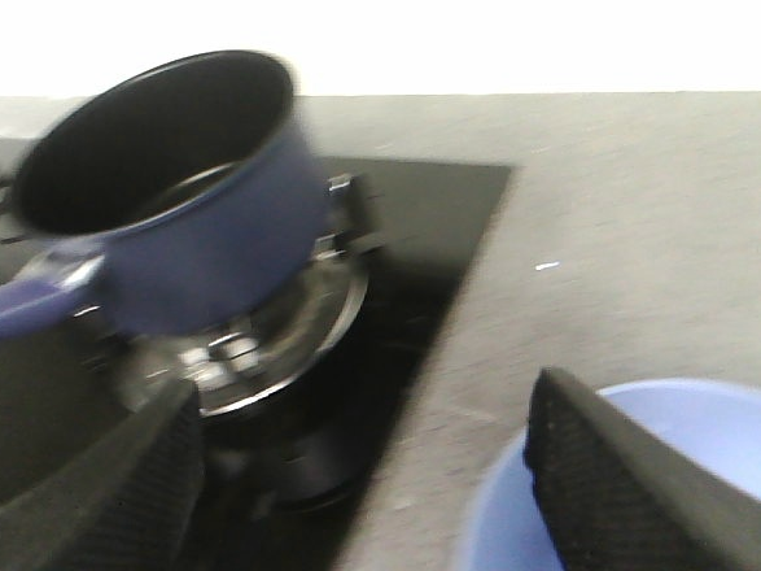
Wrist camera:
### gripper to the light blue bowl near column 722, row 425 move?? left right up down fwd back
right 13.6 centimeters; down 7.9 centimeters; forward 10.5 centimeters

